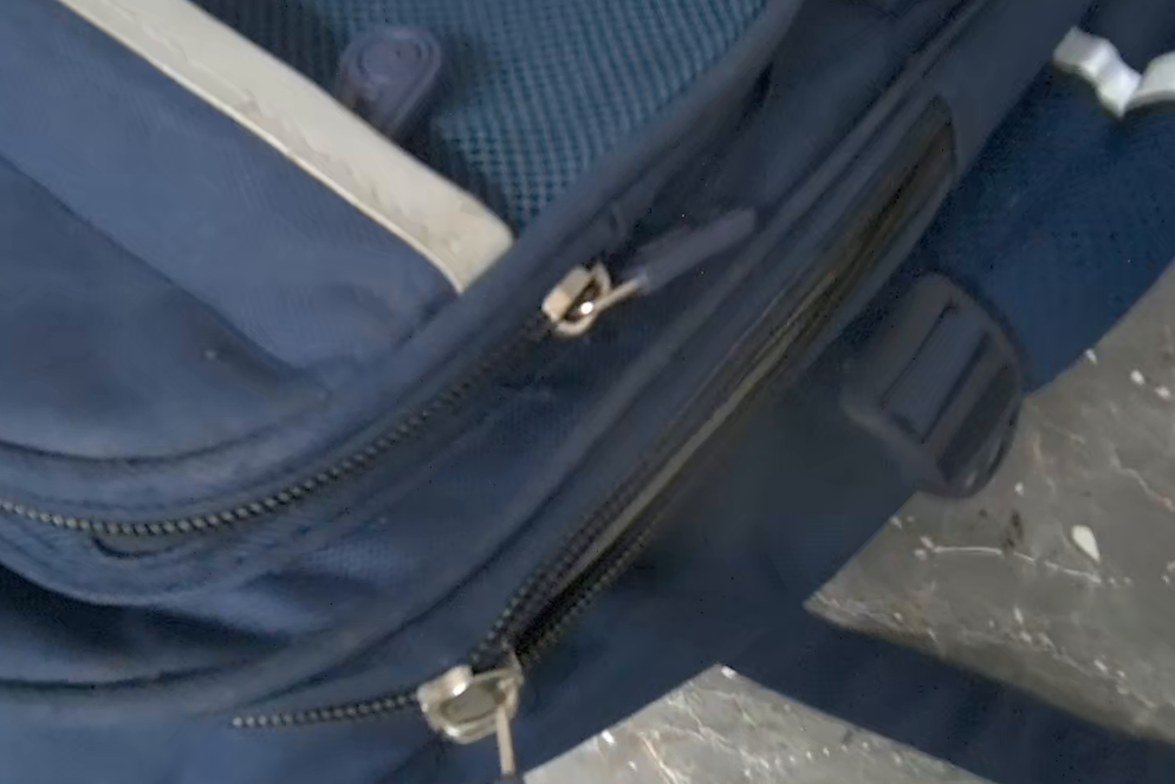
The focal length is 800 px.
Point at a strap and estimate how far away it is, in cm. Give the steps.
Position in the image: (1127, 783)
Endpoints: (956, 766), (988, 679)
Span in the image = √((988 − 956)² + (766 − 679)²) = 93 px
Physical span ≈ 2.4 cm
Distance from the camera = focal length × physical span ÷ span in the image = 800 × 2.4 ÷ 93 = 20.6 cm
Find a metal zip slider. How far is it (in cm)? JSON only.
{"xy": [583, 295], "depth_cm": 10.0}
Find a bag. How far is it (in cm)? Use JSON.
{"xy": [228, 290], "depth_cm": 9.5}
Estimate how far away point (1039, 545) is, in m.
0.221
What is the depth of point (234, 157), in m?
0.095
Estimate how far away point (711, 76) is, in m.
0.109
